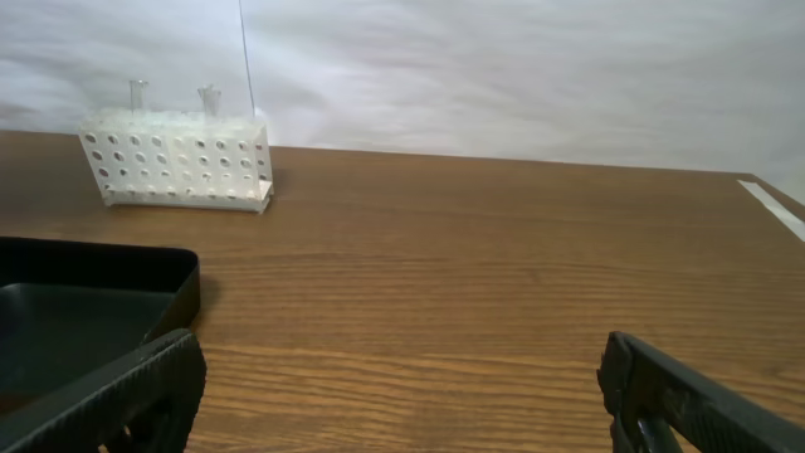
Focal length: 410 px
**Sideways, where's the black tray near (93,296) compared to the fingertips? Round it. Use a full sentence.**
Measured left/right from the fingertips, the black tray near (93,296) sits 0.26 m to the left.

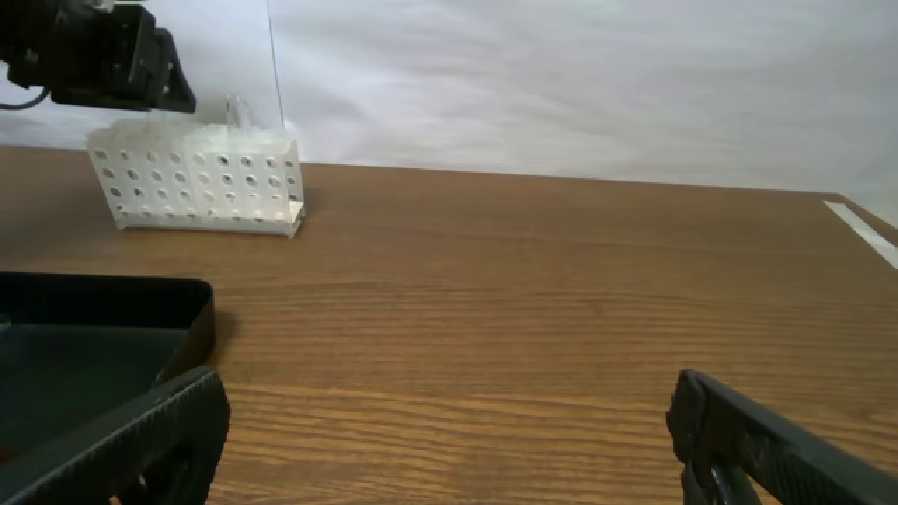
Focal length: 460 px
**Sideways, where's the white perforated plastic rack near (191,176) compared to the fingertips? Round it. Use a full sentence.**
Measured left/right from the fingertips, the white perforated plastic rack near (191,176) sits 0.25 m to the left.

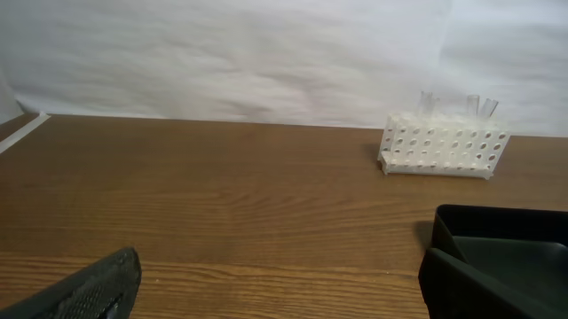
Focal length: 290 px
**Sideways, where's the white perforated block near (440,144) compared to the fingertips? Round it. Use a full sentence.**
Measured left/right from the fingertips, the white perforated block near (440,144) sits 0.23 m to the right.

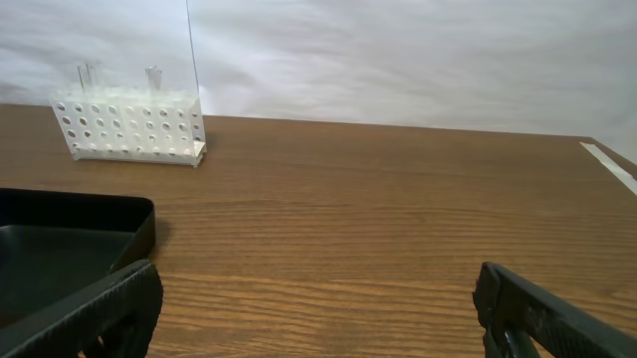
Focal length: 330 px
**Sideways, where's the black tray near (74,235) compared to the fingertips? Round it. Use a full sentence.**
Measured left/right from the fingertips, the black tray near (74,235) sits 0.26 m to the left.

